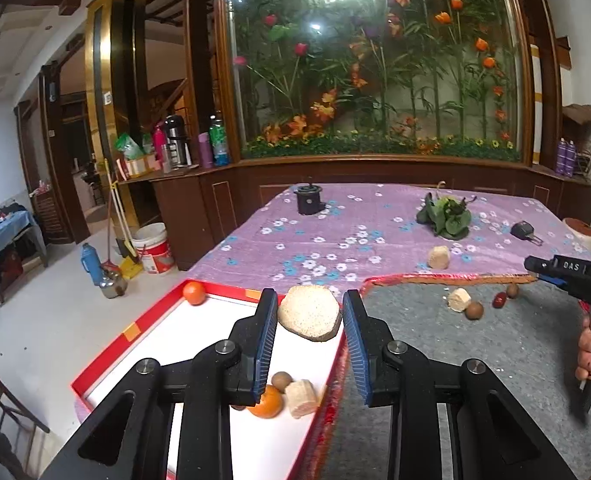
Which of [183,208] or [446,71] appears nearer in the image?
[446,71]

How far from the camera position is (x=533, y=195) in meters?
1.110

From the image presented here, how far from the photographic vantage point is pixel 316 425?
191 mm

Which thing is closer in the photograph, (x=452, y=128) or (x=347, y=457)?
(x=347, y=457)

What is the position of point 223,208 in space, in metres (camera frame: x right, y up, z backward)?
(-0.464, 0.203, -1.656)

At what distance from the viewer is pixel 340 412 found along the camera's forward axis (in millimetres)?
208

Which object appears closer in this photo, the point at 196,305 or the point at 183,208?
the point at 196,305

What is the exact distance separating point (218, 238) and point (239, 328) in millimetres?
1707

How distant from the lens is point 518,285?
30.7cm

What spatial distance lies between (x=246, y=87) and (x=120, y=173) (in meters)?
1.172

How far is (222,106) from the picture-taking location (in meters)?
1.437

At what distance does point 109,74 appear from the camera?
1393 millimetres

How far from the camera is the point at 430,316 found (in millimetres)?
301

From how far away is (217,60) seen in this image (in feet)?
4.291

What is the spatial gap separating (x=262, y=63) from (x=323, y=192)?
1.070m

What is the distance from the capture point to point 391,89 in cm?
122.5

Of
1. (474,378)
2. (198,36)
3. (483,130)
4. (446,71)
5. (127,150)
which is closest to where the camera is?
(474,378)

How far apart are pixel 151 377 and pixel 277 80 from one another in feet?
5.283

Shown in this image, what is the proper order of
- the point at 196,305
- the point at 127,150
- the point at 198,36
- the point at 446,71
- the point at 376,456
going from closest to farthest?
the point at 376,456 < the point at 196,305 < the point at 446,71 < the point at 198,36 < the point at 127,150

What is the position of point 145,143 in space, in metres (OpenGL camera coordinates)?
(-1.231, 0.771, -1.818)

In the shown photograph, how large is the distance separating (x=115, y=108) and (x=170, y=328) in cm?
208.0

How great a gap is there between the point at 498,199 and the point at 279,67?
131.7 centimetres

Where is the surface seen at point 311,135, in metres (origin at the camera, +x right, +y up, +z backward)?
(0.086, 0.596, -1.439)
